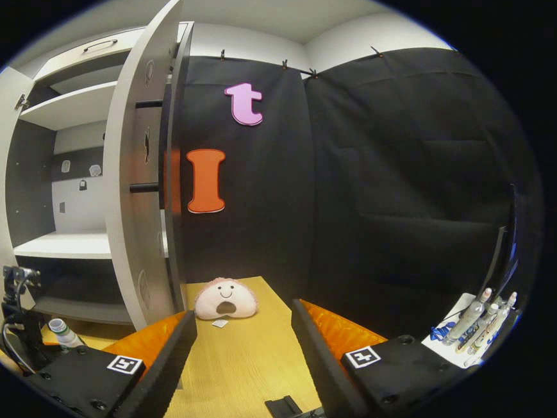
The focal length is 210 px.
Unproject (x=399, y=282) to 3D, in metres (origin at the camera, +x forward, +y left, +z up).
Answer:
(0.703, -0.532, -0.327)

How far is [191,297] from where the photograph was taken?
2.198 ft

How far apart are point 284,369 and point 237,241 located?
0.65 meters

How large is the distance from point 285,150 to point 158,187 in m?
0.88

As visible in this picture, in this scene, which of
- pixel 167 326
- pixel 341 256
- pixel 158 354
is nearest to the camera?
pixel 158 354

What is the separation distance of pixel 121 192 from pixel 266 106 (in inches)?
38.94

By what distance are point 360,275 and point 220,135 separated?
3.126ft

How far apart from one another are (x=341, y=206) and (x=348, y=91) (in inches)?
27.01

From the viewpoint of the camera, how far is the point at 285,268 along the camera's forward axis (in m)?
1.01

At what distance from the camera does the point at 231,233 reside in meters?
0.89

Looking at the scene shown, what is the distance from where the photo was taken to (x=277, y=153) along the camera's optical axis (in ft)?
3.13

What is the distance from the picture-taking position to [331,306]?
0.93 m

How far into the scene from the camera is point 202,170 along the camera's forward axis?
81.2cm

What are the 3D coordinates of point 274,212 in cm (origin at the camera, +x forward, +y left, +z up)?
(96.3, 2.0, -1.9)

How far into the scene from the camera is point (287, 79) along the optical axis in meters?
0.97

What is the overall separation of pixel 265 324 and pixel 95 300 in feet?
1.84

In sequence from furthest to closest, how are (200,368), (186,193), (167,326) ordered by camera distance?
(186,193), (200,368), (167,326)

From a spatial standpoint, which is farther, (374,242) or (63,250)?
(374,242)

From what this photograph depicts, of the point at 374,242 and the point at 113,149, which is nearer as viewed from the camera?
the point at 113,149

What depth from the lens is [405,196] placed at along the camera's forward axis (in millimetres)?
713

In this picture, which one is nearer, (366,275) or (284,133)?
(366,275)

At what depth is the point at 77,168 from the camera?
1.446 ft

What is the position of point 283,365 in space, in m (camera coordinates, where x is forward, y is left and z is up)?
(0.384, -0.043, -0.456)
